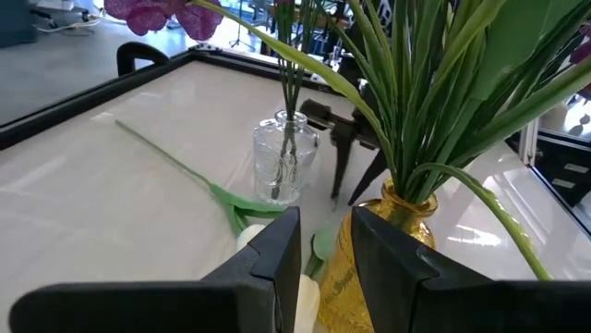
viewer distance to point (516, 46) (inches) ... 5
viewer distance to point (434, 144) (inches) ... 6
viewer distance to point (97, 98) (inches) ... 18
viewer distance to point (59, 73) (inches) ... 90
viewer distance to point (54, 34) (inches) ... 115
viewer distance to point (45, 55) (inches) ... 98
